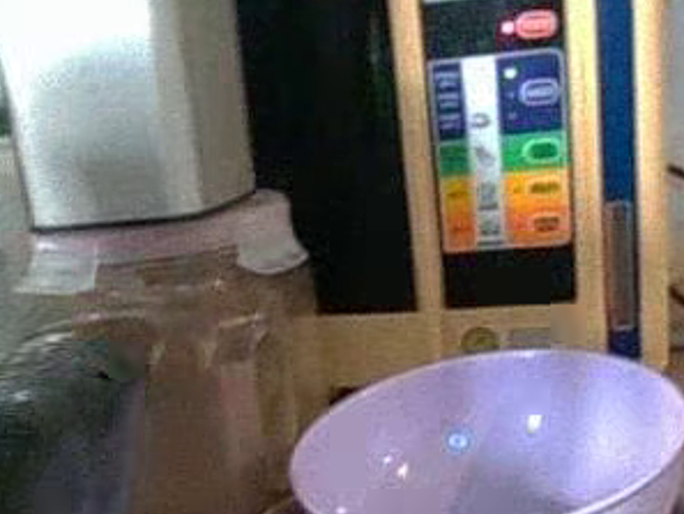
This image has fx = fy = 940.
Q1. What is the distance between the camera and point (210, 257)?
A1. Approximately 40 centimetres

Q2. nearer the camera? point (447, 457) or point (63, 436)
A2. Point (63, 436)

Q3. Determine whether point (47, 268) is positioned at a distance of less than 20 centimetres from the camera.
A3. No

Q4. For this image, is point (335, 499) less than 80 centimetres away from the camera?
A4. Yes

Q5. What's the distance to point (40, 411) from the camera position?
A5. Approximately 8 centimetres

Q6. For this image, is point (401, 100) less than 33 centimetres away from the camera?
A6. No

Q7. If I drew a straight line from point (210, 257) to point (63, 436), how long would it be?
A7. Approximately 33 centimetres

